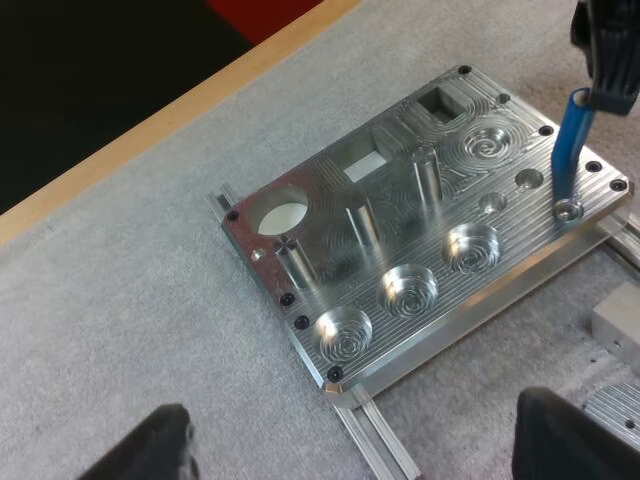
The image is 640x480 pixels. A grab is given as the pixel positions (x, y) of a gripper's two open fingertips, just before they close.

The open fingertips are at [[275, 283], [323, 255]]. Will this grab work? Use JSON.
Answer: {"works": true}

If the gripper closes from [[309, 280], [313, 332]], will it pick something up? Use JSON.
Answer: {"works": false, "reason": "finger_hits_object"}

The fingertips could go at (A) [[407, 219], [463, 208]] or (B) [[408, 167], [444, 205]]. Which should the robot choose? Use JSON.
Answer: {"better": "B", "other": "misses"}

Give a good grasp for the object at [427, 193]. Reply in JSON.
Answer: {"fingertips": [[402, 190], [456, 178]]}

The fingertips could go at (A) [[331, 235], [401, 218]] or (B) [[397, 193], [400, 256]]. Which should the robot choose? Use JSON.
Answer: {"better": "A", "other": "slips"}

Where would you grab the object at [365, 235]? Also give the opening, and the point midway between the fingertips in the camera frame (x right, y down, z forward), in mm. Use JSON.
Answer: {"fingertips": [[340, 236], [390, 218]], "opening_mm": 37, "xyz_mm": [23, -16, 420]}

